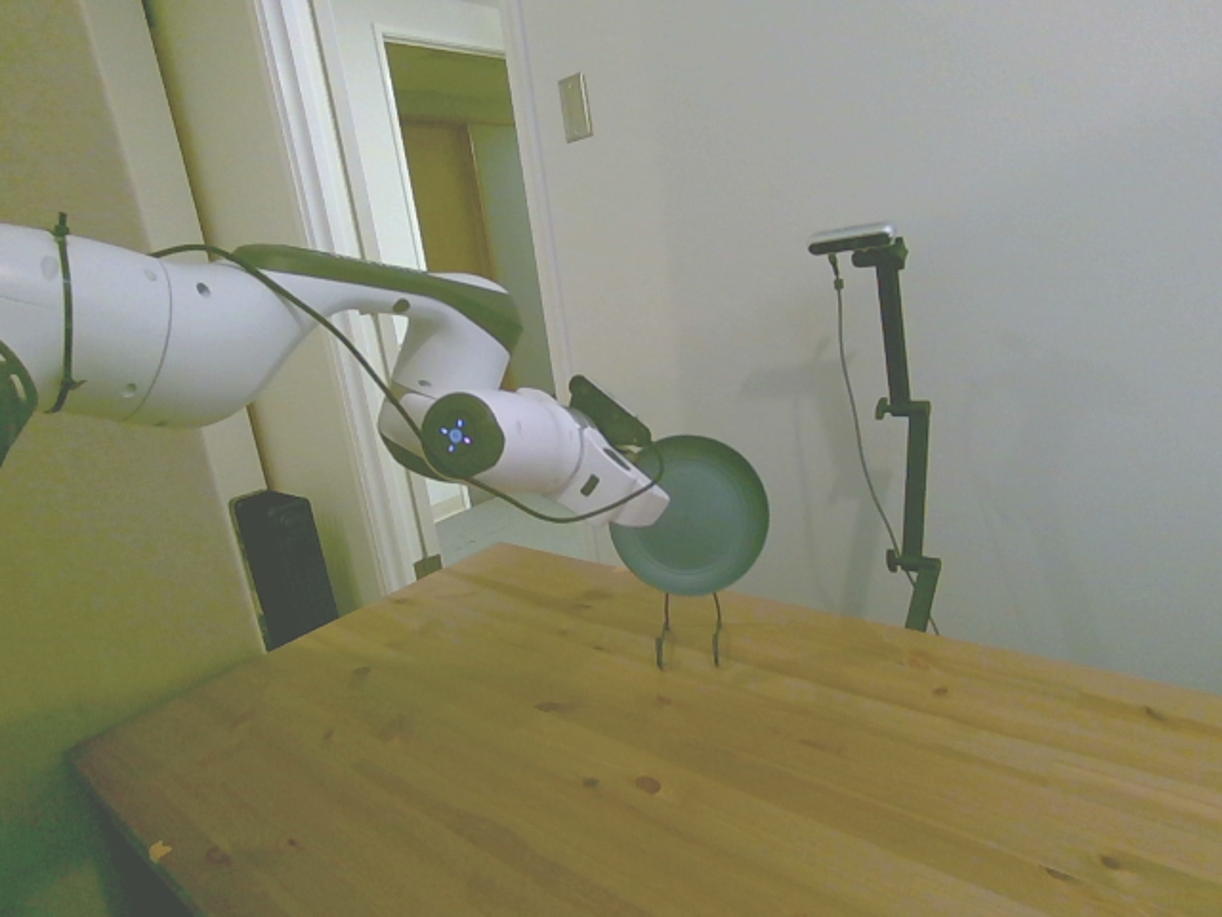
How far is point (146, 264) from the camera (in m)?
0.46
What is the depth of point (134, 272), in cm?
45.1
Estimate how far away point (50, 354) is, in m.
0.42
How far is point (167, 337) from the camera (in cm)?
46.2
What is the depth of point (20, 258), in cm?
40.6
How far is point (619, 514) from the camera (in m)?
0.72
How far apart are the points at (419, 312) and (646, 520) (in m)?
0.30
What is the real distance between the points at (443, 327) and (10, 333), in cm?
30.4
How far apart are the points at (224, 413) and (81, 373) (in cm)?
9.2
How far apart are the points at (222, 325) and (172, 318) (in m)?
0.03
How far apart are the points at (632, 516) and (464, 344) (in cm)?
23.1
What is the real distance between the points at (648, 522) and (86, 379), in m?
0.49
